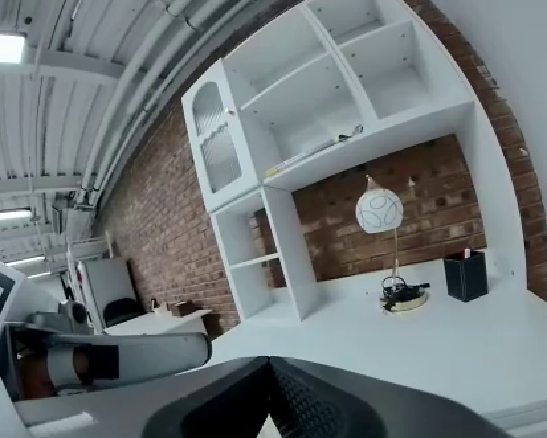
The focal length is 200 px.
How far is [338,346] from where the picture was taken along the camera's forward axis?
0.416 m

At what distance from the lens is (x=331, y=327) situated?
524 millimetres

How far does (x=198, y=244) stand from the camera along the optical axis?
1.392 metres

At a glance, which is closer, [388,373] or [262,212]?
[388,373]

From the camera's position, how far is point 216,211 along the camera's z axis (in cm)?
83.2

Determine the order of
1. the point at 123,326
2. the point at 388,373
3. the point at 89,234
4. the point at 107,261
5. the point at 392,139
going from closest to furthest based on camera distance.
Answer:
the point at 388,373 → the point at 392,139 → the point at 123,326 → the point at 107,261 → the point at 89,234

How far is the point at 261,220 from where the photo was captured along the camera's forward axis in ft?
3.513

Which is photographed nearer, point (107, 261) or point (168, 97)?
point (168, 97)

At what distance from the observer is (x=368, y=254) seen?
0.795 meters

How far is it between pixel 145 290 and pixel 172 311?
1020mm

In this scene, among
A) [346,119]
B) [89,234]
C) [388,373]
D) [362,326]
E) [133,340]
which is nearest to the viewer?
[133,340]

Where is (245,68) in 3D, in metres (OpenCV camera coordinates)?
(-0.126, -0.725, 0.869)

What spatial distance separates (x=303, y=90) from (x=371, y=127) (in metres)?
0.347

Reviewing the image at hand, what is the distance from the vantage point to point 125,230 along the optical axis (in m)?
2.233

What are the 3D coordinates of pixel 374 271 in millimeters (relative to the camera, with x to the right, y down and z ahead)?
(429, 214, 780)

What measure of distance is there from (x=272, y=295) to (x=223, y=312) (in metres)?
0.559

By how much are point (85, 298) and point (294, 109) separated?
2.944m

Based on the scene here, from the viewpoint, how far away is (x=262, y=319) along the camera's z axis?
2.386ft

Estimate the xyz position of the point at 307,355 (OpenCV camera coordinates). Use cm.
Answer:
(8.6, 32.5, 41.0)

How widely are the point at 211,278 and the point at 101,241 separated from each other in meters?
2.662

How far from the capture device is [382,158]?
0.764 meters

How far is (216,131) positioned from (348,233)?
70.4cm

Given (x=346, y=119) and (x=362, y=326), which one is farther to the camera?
(x=346, y=119)
